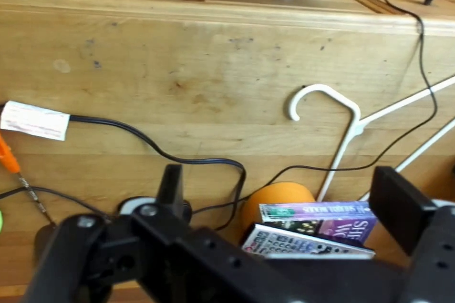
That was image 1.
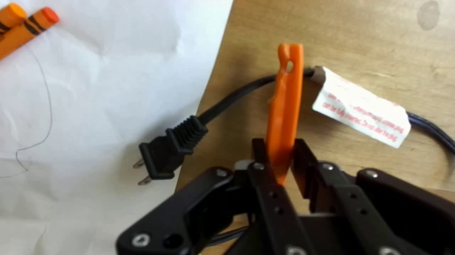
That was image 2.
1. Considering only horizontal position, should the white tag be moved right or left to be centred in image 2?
Left.
